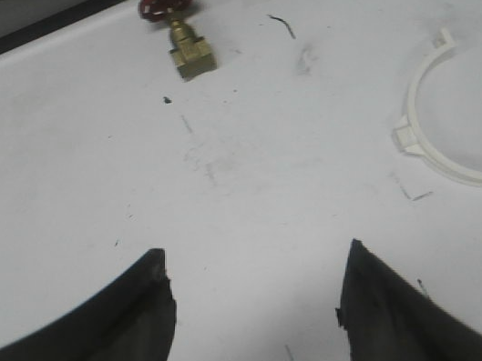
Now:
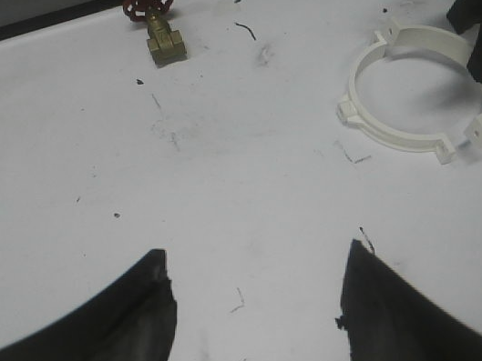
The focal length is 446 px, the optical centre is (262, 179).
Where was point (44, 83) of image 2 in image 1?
[63, 105]
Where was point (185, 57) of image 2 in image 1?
[215, 67]
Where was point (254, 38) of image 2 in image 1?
[293, 36]
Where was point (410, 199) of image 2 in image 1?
[476, 246]
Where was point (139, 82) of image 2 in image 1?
[167, 100]
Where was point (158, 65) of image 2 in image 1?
[185, 78]
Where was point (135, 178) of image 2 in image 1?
[171, 221]
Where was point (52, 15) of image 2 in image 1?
[61, 14]
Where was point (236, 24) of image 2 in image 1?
[270, 17]
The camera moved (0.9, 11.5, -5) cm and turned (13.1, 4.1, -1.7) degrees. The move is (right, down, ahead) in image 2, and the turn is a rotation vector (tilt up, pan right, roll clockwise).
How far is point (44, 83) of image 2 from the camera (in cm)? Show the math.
Same point in image 1: (63, 105)
Lens distortion: small
With the camera's turn undone = (63, 105) rotated by (-13.1, -4.1, 1.7) degrees = (27, 200)
Shift in y = 200 - 83 = 117 px
Pixels from centre = 200 - 179 = 21 px
Depth = (focal length * move down - pixels from centre * move ahead) / shift = (446 * 11.5 - 21 * (-5)) / 117 = (5129 - (-105)) / 117 = 5234 / 117 = 44.7 cm
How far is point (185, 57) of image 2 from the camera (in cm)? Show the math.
Same point in image 1: (215, 67)
Lens distortion: small
With the camera's turn undone = (215, 67) rotated by (-13.1, -4.1, 1.7) degrees = (186, 169)
Shift in y = 169 - 57 = 112 px
Pixels from centre = 169 - 179 = -10 px
Depth = (focal length * move down - pixels from centre * move ahead) / shift = (446 * 11.5 - (-10) * (-5)) / 112 = (5129 - 50) / 112 = 5079 / 112 = 45.3 cm
